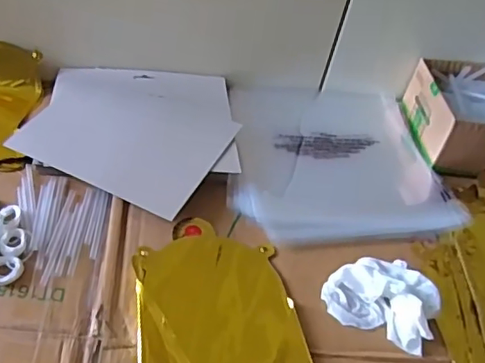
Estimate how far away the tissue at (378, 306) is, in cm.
45.7
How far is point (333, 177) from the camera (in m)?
0.58
